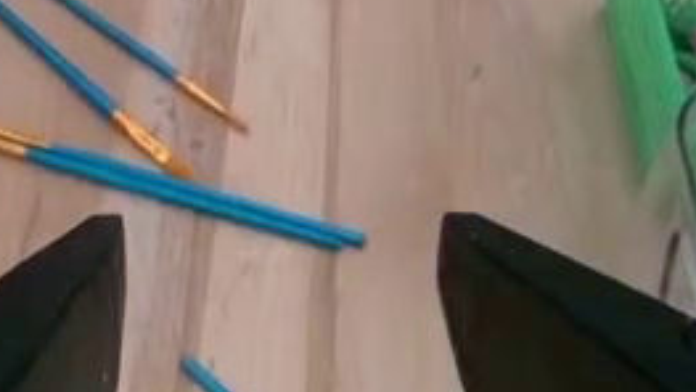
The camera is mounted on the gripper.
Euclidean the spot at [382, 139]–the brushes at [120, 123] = 113 millimetres
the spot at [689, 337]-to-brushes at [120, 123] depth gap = 275 millimetres
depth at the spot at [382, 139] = 377 millimetres
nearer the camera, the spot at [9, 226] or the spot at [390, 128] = the spot at [9, 226]
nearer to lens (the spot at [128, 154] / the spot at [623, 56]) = the spot at [128, 154]
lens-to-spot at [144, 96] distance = 367 millimetres
